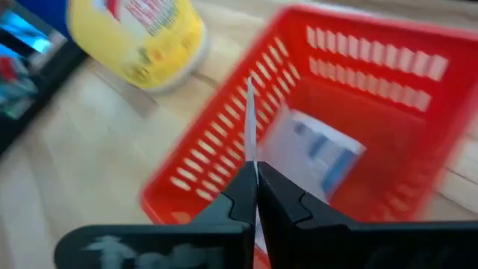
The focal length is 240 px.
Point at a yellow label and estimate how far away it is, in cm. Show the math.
Position in the image: (140, 34)
Endpoints: (78, 44), (200, 44)
Span in pixels = 200 - 78 = 122 px
Actual span ≈ 10.5 cm
Distance = focal length · actual span / span in pixels = 240 · 10.5 / 122 = 20.7 cm
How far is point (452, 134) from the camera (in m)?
0.090
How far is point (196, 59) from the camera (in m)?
0.247
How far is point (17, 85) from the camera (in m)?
0.355
